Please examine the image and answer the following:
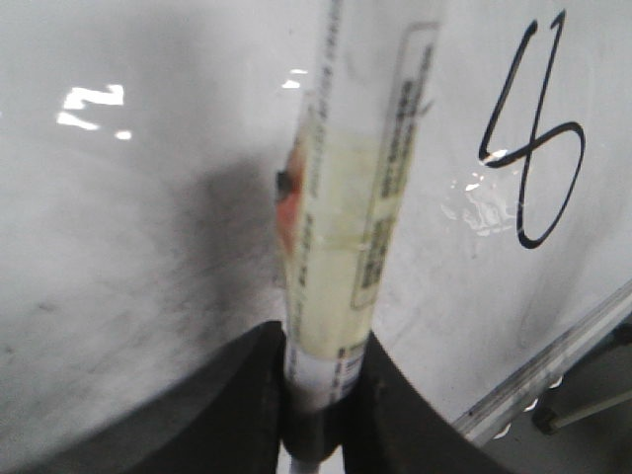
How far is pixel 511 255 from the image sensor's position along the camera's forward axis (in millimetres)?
182

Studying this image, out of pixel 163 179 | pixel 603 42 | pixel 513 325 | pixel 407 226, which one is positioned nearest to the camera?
pixel 163 179

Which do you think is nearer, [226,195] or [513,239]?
[226,195]

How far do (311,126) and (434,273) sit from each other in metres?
0.103

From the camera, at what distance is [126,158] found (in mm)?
84

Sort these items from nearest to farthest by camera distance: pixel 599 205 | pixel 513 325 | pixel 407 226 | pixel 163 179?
pixel 163 179 < pixel 407 226 < pixel 513 325 < pixel 599 205

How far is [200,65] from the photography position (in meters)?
0.087

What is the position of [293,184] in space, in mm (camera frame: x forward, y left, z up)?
(78, 4, 5)

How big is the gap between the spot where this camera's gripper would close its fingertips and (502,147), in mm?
92

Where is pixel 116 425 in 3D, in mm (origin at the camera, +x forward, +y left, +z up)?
(98, 40, -41)

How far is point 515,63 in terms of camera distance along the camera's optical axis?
5.79 inches

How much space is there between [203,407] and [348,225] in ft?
0.232

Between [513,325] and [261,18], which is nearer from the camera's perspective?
[261,18]

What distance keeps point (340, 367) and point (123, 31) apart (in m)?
0.064

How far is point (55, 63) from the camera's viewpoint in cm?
7.4

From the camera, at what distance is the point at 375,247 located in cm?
6.5

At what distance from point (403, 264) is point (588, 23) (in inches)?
4.21

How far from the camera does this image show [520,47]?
147 millimetres

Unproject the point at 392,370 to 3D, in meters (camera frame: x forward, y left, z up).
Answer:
(0.089, -0.014, -0.028)

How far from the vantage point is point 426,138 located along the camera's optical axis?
13.1 centimetres

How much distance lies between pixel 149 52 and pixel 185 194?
26 millimetres

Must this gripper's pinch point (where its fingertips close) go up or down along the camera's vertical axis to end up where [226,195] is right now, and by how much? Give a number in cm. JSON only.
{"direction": "up", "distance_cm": 3.7}

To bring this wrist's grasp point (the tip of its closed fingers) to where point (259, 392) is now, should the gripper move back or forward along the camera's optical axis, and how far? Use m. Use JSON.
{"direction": "back", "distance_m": 0.036}

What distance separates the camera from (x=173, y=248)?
0.308ft

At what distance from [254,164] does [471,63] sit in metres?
0.072

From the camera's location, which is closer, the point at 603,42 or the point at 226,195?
the point at 226,195

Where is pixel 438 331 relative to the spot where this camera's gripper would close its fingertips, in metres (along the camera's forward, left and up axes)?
(0.048, -0.042, -0.005)
